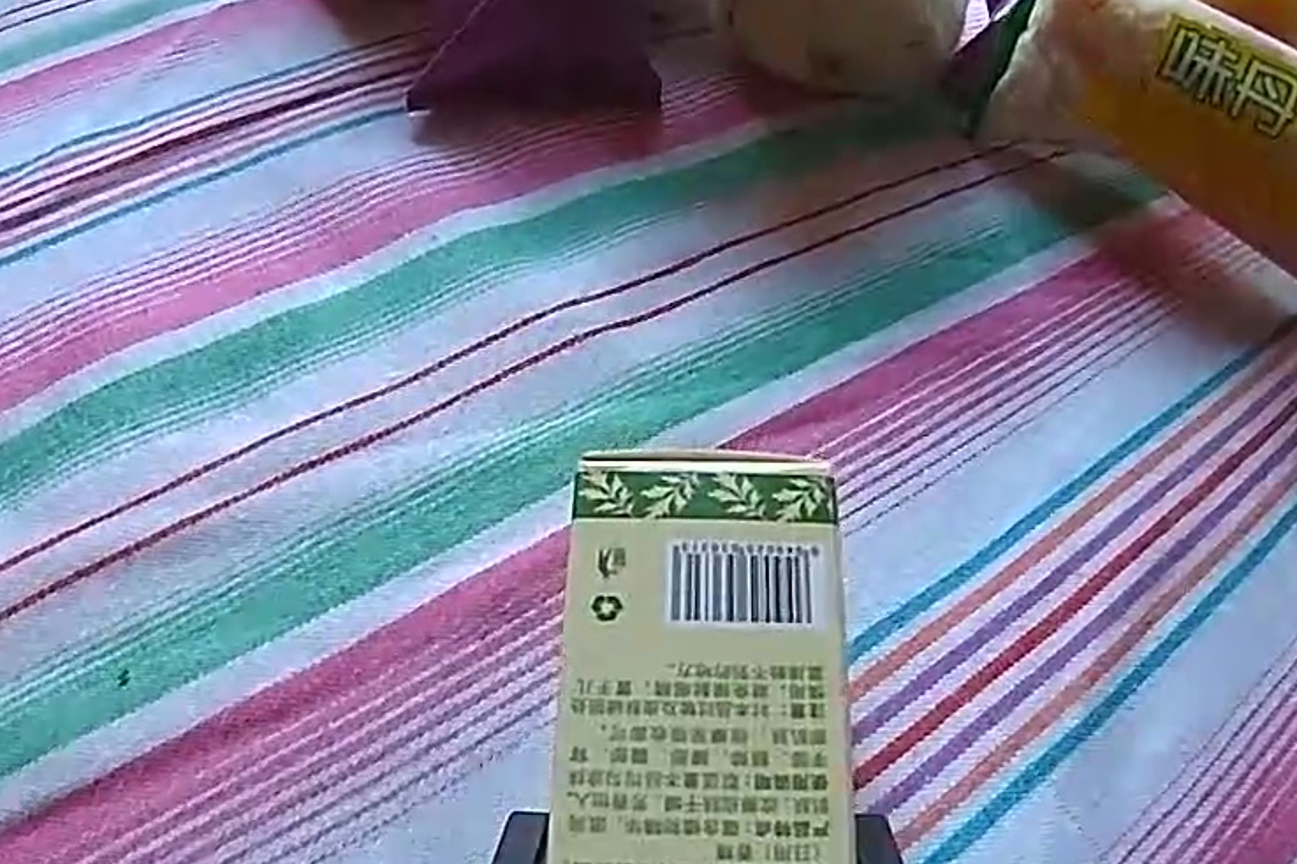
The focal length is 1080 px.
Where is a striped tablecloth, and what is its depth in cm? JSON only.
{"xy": [16, 421], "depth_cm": 15.2}
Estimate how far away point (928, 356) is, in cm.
19.4
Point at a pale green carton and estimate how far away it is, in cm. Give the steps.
Pixel: (703, 738)
Opposite edges: (553, 780), (852, 780)
Size in pixels = 852 - 553 = 299 px
Actual size ≈ 2.8 cm
Depth = focal length * actual size / size in pixels = 1080 * 2.8 / 299 = 10.1 cm
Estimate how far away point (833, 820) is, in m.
0.099
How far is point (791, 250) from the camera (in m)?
0.204
